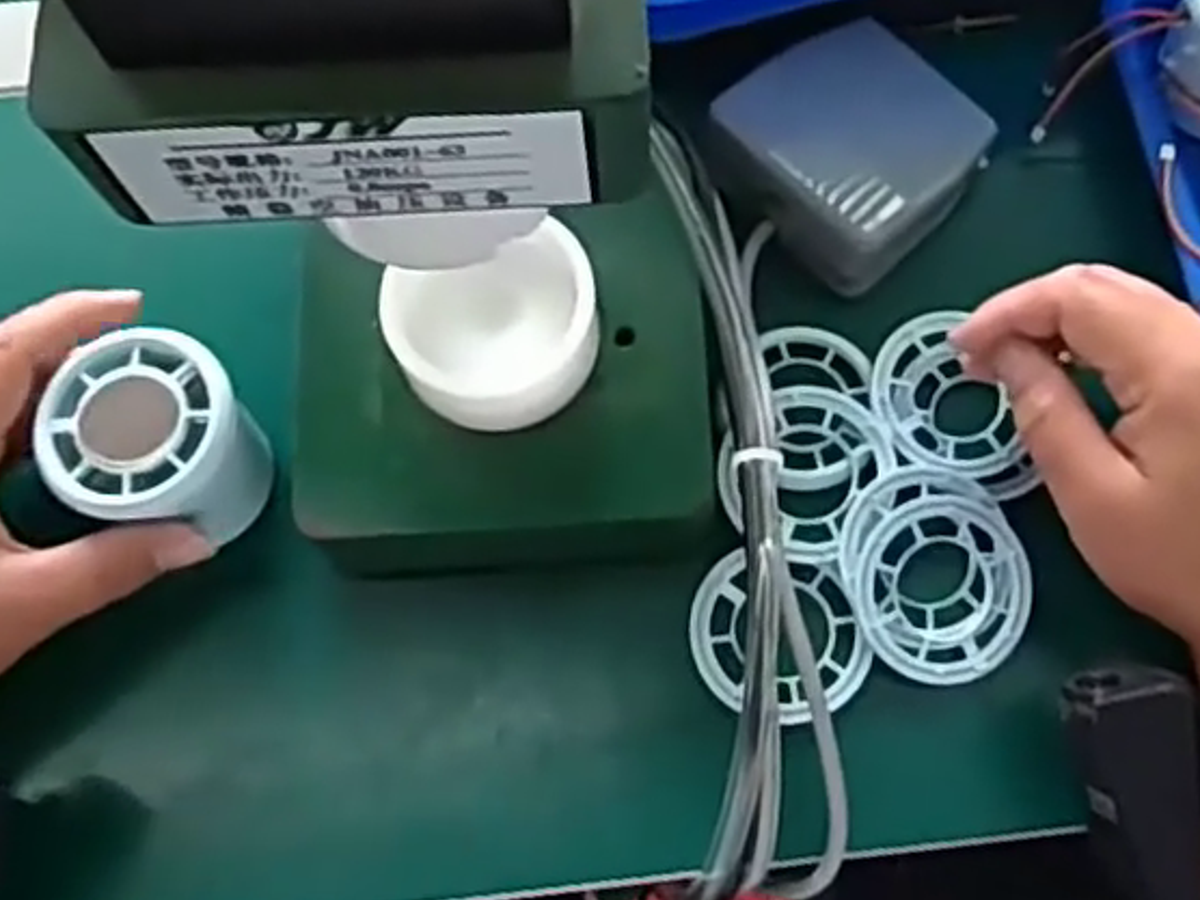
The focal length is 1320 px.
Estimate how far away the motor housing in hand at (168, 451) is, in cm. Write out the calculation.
Edge pixels: (31, 448), (271, 448)
Actual size ≈ 7.4 cm
Apparent size = 271 - 31 = 240 px
Distance = focal length · actual size / apparent size = 1320 · 7.4 / 240 = 40.7 cm
